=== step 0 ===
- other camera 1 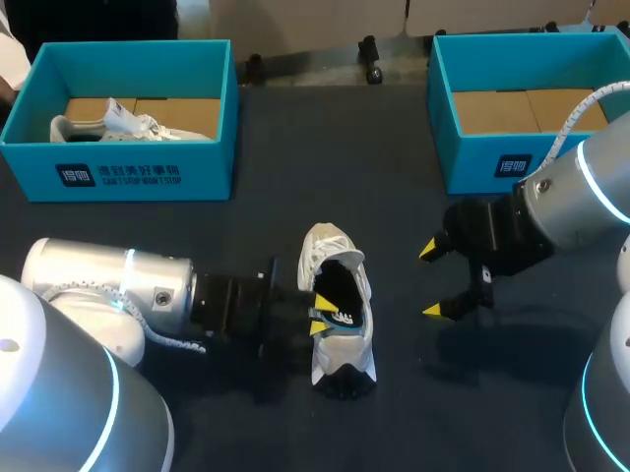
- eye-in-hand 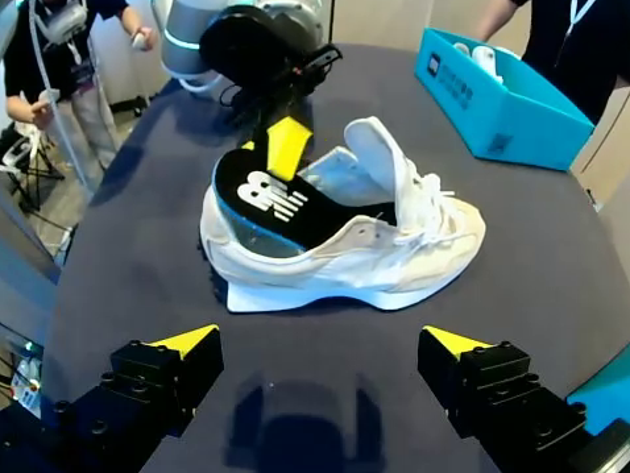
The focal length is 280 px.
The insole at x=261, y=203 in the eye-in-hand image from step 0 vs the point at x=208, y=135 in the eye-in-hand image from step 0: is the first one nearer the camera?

yes

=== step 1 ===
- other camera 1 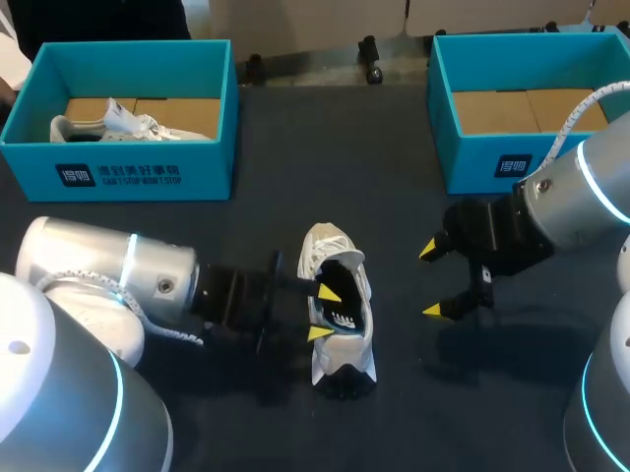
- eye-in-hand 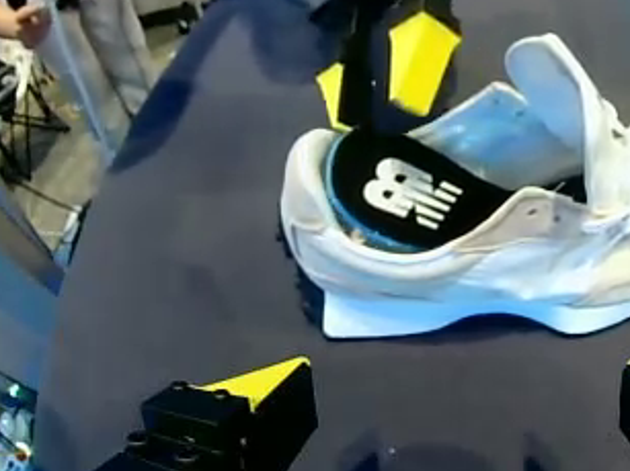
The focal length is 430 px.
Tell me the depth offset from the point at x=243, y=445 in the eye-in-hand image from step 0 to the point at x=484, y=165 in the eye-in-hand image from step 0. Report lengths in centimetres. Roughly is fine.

22cm

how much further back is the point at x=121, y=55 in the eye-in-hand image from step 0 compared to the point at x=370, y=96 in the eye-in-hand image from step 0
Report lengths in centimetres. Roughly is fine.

93cm

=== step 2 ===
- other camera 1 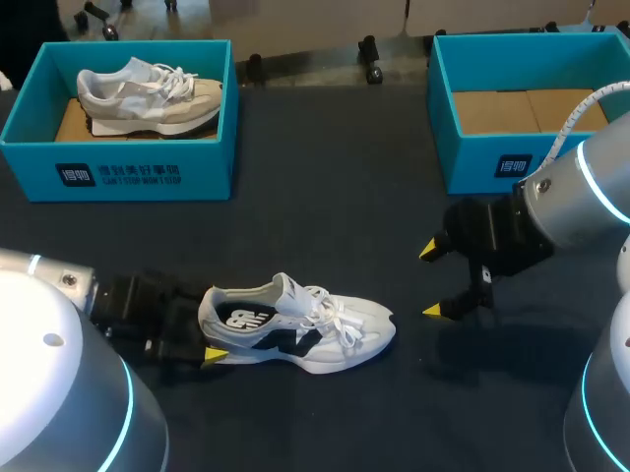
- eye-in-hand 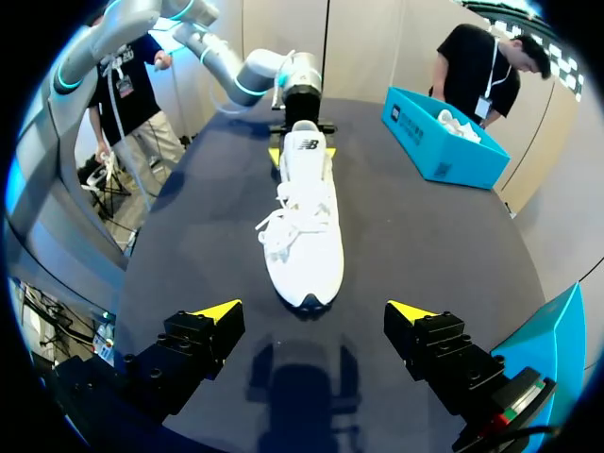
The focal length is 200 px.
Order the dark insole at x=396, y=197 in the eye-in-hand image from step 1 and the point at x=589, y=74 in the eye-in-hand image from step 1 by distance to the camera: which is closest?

the dark insole at x=396, y=197 in the eye-in-hand image from step 1

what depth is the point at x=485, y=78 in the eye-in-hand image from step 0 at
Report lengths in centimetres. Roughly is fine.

34cm

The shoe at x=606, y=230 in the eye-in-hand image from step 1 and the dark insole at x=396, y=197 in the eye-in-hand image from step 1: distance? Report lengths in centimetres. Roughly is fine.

10cm

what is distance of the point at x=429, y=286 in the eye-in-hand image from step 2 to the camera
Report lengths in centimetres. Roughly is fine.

27cm

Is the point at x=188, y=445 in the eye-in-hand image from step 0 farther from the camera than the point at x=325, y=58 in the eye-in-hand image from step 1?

no

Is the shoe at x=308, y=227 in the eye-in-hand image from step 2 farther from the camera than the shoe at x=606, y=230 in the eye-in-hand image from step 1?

yes

